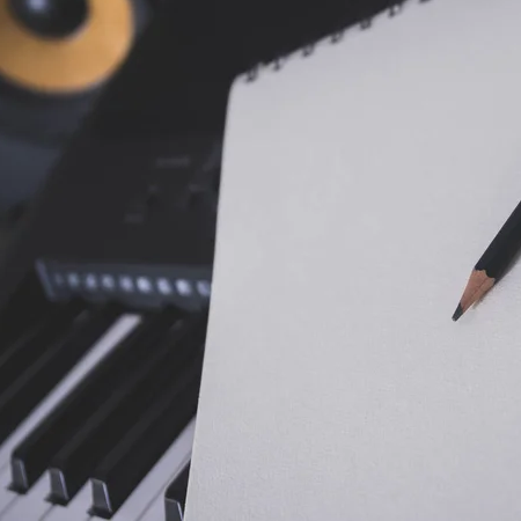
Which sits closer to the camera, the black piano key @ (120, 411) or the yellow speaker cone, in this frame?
Of the yellow speaker cone and the black piano key @ (120, 411), the one nearer the lens is the black piano key.

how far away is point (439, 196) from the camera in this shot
The camera sees point (439, 196) at a depth of 40.6 centimetres.

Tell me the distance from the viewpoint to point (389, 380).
By my estimate, point (389, 380) is 37.9 centimetres from the camera.

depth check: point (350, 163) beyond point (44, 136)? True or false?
false

